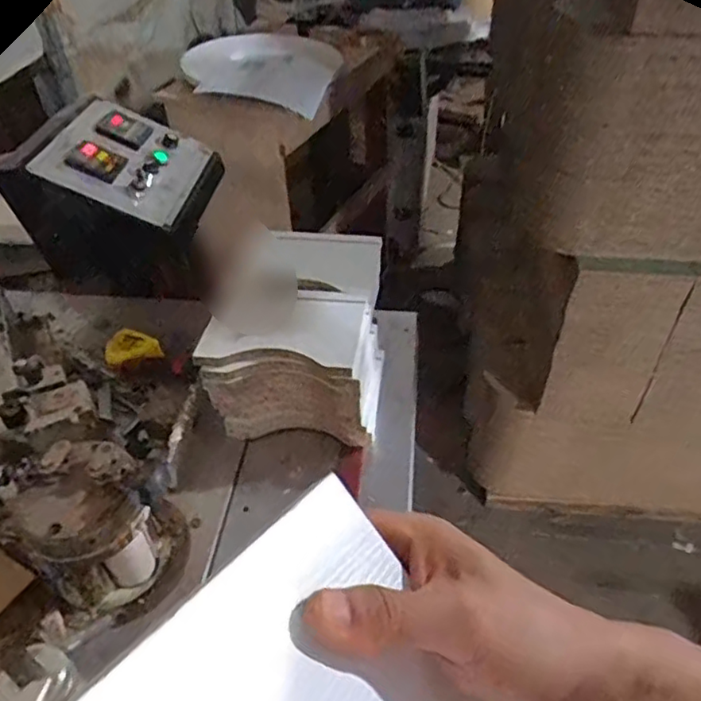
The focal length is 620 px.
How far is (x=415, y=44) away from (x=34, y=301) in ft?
3.991

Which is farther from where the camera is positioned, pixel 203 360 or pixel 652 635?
pixel 203 360

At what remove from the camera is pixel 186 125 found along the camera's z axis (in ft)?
4.782

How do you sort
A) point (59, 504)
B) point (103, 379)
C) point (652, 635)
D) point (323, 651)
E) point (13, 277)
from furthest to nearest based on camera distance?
point (13, 277)
point (103, 379)
point (59, 504)
point (652, 635)
point (323, 651)

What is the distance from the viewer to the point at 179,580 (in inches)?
26.91

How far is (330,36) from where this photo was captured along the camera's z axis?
1.880m

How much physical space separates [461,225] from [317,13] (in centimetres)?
112.6

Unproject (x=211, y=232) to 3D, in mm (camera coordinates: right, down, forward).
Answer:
(-352, -299, 1562)

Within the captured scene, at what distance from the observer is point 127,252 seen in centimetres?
95.7

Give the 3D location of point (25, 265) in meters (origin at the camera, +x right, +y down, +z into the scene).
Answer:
(-0.609, -0.160, 1.152)

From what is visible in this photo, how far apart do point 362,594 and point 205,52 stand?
5.442ft

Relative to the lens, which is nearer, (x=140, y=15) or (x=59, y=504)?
(x=59, y=504)

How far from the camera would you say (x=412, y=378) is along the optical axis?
0.973m

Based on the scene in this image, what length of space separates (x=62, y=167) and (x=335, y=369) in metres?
0.524

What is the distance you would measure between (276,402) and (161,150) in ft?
1.691

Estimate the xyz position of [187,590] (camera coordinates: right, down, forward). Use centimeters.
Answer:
(-17.9, 26.3, 67.4)

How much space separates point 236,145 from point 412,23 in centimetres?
56.7

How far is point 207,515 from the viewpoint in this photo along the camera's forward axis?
0.740 m

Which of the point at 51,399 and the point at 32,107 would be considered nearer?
the point at 51,399

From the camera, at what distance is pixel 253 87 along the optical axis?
5.250 feet

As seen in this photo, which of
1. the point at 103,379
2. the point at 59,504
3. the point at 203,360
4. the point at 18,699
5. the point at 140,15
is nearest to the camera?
the point at 18,699

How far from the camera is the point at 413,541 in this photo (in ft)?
0.869

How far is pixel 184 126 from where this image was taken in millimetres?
1460
